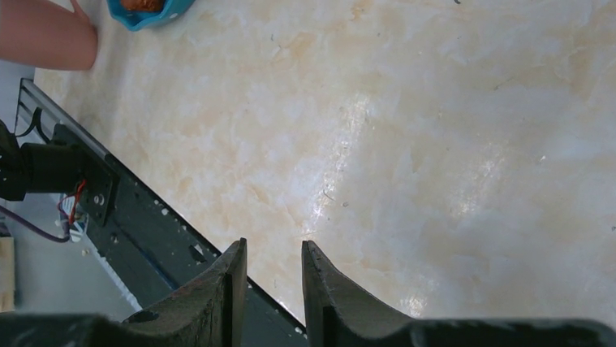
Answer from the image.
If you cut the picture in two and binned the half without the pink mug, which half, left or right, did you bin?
right

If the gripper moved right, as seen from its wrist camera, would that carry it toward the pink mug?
no

